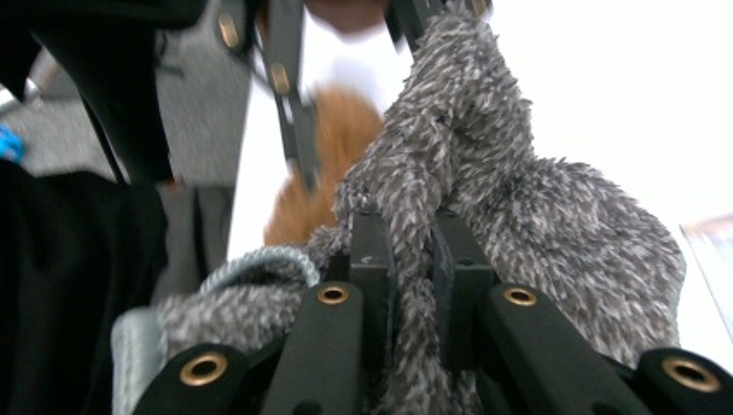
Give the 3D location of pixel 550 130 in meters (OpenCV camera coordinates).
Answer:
(0.145, -0.061, 0.295)

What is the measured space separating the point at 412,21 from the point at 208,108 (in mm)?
1154

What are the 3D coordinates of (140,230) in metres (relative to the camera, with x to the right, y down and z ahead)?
(-0.197, 0.021, 0.327)

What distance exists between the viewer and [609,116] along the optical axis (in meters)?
0.31

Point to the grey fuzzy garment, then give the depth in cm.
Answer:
(535, 215), 9.5 cm

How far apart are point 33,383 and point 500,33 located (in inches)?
17.26

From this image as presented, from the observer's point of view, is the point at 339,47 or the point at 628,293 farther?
the point at 339,47

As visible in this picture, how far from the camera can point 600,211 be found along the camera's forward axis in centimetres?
9.1

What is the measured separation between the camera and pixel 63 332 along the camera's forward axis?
0.24 m

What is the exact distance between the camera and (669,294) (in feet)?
0.27

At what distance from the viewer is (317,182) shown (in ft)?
0.43

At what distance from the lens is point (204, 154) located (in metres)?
1.07

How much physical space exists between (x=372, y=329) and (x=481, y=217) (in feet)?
0.15

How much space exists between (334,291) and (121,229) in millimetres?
320

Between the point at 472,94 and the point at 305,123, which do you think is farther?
the point at 305,123

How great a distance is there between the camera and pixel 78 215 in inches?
11.73

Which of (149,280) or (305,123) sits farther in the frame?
(149,280)

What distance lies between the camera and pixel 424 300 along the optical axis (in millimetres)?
83
